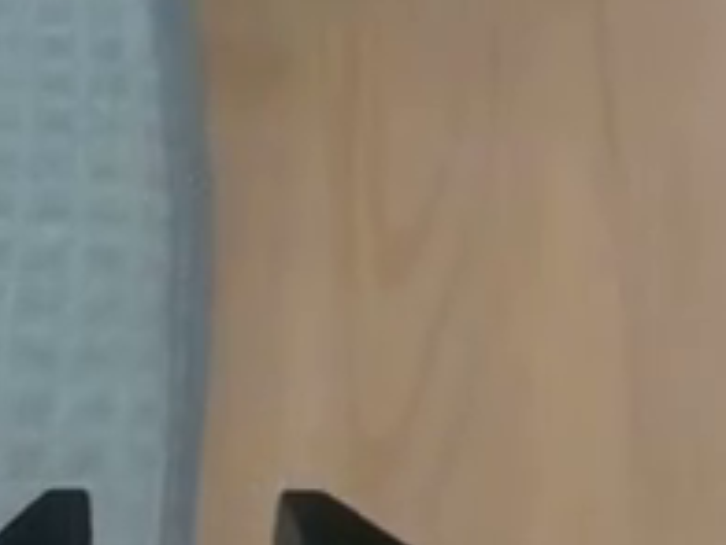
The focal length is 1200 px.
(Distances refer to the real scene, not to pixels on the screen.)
Q: Checking: how far is the spot at (179, 109) from the spot at (16, 79)? Use a full sentence.
A: In the real scene, the spot at (179, 109) and the spot at (16, 79) are separated by 2.5 centimetres, point to point.
Q: Checking: how far is the spot at (16, 79) from my camera right now? Use a full sentence.
A: The estimated depth of the spot at (16, 79) from the camera is 17.4 centimetres.
Q: In this picture, how far from the camera is the spot at (420, 457)? Use a full sentence.
A: By my estimate, the spot at (420, 457) is 17.5 centimetres from the camera.
Q: Is the camera more than 38 centimetres away from the spot at (283, 431)? Write 1 for yes and 0 for no.
A: 0
Q: I'd like to know the distance between the spot at (594, 446) and the spot at (283, 431). Use a full sentence.
A: The actual distance between the spot at (594, 446) and the spot at (283, 431) is close to 4.6 centimetres.
Q: Between the spot at (112, 283) and the spot at (187, 498), what's the distance? Use a full sentence.
A: The segment joining the spot at (112, 283) and the spot at (187, 498) has a length of 3.2 centimetres.
Q: From the camera's point of view, is the spot at (112, 283) more than 9 centimetres away? Write 1 for yes and 0 for no.
A: 1
Q: Along the viewing direction, how far away is the spot at (187, 498)? Use a full sentence.
A: The z-distance from the camera to the spot at (187, 498) is 16.2 centimetres.
